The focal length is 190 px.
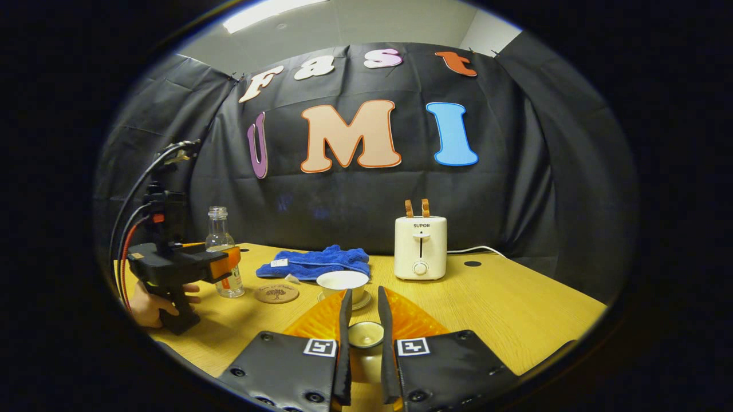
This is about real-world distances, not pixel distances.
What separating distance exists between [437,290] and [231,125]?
4.217 ft

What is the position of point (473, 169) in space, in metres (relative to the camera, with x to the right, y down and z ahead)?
(0.376, -0.166, 0.558)

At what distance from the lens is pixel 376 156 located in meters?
0.625

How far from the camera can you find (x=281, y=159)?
68.5 centimetres

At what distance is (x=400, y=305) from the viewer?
10.7cm

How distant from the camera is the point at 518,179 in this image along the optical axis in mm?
503

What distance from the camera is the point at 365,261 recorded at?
0.505 meters

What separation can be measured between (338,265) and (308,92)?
834 millimetres

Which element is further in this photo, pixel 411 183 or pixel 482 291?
pixel 411 183

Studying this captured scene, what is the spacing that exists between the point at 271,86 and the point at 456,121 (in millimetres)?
976

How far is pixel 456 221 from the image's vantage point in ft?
1.929

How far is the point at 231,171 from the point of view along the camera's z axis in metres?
0.753

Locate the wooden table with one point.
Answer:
[515, 309]

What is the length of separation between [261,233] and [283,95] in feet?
2.581

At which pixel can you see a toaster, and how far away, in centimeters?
(421, 248), 39.2 centimeters

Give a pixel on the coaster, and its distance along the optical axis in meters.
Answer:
(276, 294), 0.306 meters

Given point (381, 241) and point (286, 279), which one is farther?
point (381, 241)

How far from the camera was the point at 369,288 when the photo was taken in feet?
1.227

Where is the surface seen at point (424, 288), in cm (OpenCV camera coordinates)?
(12.6, 19.5, 35.5)

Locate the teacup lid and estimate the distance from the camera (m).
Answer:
(366, 336), 0.092 m

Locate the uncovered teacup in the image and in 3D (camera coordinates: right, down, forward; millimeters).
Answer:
(342, 284), at (-45, 149, 298)

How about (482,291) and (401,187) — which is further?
(401,187)
